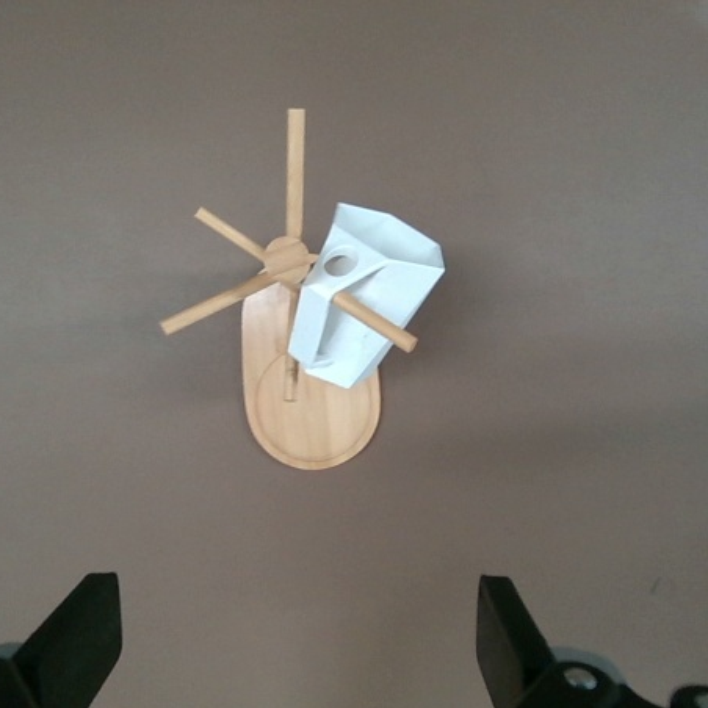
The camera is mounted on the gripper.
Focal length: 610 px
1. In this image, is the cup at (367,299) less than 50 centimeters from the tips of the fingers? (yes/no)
Yes.
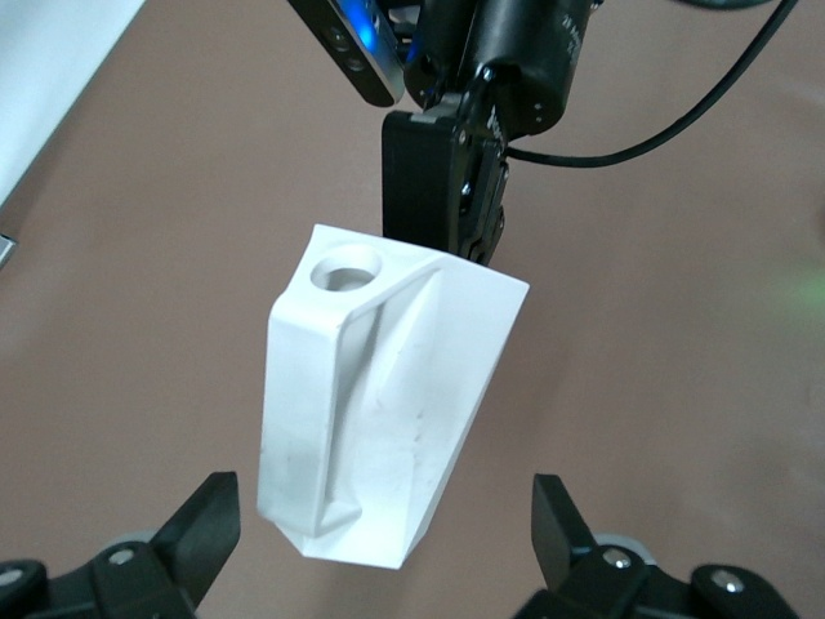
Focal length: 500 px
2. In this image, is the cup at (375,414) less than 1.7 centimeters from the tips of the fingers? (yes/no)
No.
